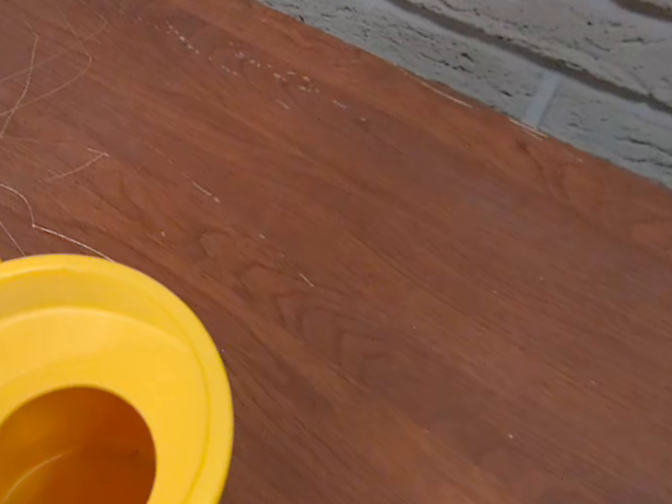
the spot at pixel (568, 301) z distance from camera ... 364 mm
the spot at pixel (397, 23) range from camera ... 523 mm
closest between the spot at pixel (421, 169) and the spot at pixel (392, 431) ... the spot at pixel (392, 431)
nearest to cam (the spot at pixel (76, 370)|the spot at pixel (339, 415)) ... the spot at pixel (76, 370)
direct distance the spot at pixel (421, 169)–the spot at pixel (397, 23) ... 163 mm
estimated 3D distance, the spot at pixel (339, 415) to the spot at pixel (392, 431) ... 24 mm
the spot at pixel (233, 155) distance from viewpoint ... 385 mm
